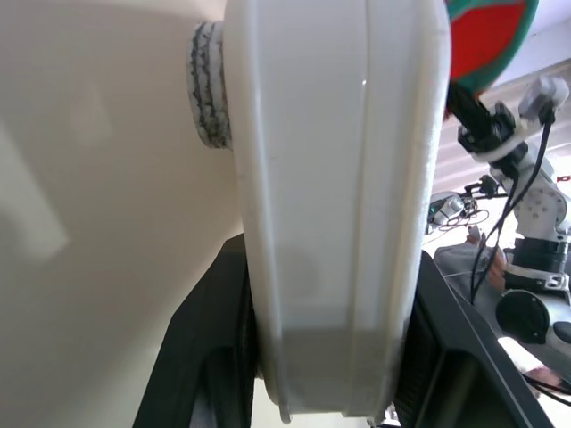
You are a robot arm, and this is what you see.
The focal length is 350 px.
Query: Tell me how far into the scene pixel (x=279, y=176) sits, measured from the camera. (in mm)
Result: 57
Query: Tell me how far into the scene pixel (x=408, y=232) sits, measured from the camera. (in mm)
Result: 57
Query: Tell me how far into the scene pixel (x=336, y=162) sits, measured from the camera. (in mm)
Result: 57
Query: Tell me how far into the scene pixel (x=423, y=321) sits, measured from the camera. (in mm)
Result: 61
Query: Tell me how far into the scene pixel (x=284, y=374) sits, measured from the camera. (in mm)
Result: 67
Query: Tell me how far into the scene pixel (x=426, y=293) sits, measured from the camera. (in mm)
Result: 65
